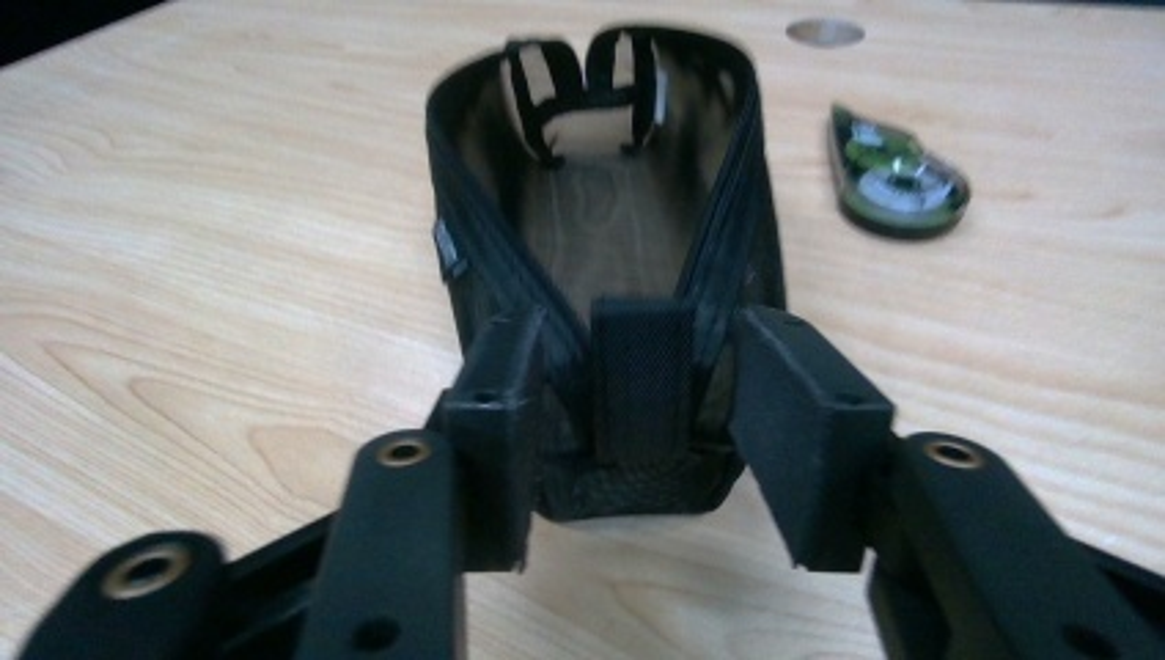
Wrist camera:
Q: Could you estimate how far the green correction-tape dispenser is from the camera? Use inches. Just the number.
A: 9.5
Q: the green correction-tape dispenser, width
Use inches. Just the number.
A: 2.2
